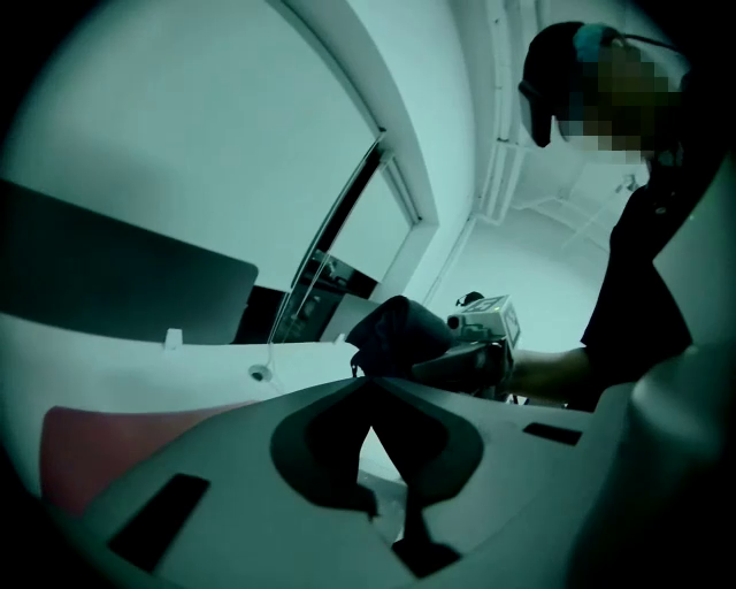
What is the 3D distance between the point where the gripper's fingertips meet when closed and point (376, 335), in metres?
0.071

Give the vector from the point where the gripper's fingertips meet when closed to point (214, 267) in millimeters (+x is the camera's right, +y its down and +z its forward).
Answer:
(-319, -108, 175)

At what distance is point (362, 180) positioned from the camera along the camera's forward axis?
0.757 m

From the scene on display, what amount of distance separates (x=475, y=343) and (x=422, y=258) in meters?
1.210

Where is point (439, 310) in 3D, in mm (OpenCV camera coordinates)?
(1077, 235, 2459)

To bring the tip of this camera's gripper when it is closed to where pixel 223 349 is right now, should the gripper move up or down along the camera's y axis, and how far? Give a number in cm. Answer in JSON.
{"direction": "down", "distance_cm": 9.9}

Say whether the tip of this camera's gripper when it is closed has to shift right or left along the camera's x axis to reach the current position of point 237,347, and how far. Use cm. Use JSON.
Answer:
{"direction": "left", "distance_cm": 39.1}

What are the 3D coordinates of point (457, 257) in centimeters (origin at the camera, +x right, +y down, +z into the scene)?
(125.7, -52.1, 224.6)

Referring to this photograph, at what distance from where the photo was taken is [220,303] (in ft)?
1.060

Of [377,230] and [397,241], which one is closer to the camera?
[377,230]

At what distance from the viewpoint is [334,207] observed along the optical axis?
65.8cm

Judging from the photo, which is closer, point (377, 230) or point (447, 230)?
point (377, 230)

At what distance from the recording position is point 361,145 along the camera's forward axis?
1.915 ft

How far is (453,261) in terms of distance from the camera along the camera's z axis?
2244 mm

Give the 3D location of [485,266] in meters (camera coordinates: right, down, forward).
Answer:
(1.749, -0.413, 2.258)

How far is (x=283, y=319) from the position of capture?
0.797 meters

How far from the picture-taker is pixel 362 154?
613mm

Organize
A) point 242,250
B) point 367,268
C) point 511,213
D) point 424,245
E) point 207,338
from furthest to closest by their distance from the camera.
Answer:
point 511,213 → point 424,245 → point 367,268 → point 242,250 → point 207,338

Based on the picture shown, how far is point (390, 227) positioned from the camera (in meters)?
1.112

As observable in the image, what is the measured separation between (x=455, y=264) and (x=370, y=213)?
80.08 inches

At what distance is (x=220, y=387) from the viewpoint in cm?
28.8

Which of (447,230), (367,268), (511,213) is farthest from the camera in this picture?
(511,213)

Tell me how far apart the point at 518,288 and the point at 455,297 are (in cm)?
92.9

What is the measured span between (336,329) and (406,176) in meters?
0.913

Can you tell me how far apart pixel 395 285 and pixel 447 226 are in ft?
2.524

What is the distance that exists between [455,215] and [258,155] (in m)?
1.726

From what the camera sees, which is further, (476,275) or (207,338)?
(476,275)
